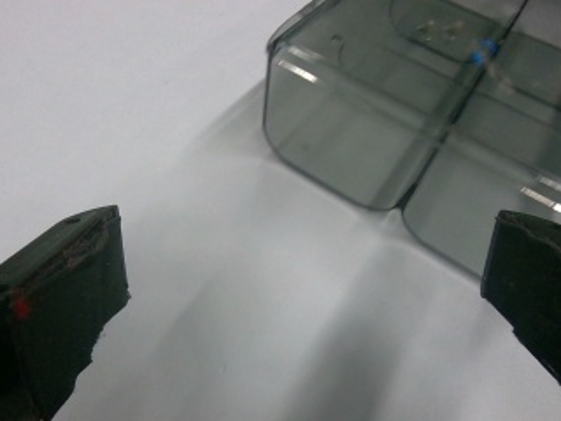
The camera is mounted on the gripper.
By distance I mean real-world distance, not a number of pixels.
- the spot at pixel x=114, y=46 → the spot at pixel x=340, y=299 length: 160 millimeters.
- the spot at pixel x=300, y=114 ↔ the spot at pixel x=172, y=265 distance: 67 millimeters.
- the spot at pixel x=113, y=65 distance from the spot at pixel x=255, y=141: 80 millimeters.
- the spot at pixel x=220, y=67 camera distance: 183 millimeters.
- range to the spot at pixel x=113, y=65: 175 millimeters.
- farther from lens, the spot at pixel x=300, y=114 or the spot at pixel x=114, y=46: The spot at pixel x=114, y=46.
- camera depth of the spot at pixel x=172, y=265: 126 millimeters.
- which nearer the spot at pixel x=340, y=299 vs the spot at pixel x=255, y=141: The spot at pixel x=340, y=299.
